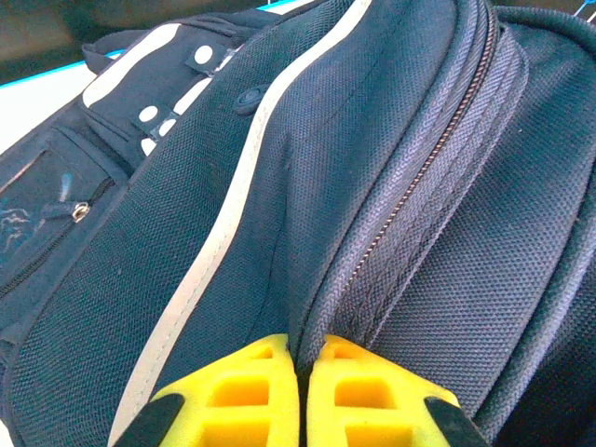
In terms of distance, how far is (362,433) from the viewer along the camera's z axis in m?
0.058

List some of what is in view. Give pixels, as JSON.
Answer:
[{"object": "zipper", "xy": [410, 186]}]

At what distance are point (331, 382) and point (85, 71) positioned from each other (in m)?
0.477

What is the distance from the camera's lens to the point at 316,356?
7.6 cm

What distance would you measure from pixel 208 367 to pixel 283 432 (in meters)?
0.025

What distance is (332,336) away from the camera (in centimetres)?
8.4

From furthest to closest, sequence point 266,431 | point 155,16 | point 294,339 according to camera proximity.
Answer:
point 155,16, point 294,339, point 266,431

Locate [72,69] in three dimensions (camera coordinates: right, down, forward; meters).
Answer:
(-0.261, -0.178, 0.415)

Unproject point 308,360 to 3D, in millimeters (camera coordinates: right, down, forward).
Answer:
(2, 29, 75)

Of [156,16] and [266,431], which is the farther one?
[156,16]

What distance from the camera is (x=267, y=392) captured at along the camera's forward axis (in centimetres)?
6.9

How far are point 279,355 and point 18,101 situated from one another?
0.457 meters

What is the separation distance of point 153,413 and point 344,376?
0.034m

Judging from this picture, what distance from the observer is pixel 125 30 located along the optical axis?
0.435m

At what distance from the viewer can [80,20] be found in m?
0.400

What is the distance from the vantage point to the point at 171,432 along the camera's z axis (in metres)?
0.053

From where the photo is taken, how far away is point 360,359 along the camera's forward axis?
7.5cm

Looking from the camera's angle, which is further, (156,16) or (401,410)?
(156,16)
